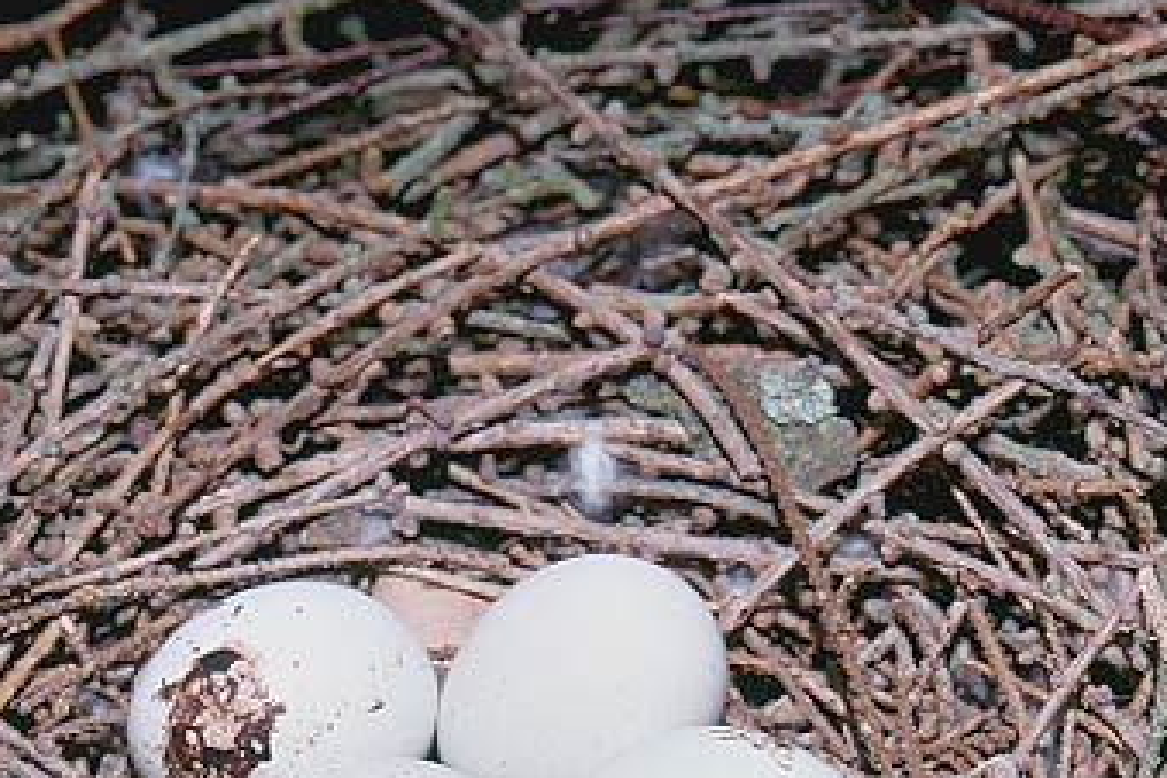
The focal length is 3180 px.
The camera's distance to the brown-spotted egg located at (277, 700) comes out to 38.2 cm.
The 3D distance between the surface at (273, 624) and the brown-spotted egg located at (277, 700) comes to 1.0 cm.
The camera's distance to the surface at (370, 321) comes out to 42.7 cm.
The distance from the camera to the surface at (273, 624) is 38.6 cm.
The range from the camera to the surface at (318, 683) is 38.4 cm.
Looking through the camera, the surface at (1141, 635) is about 37.8 cm away.
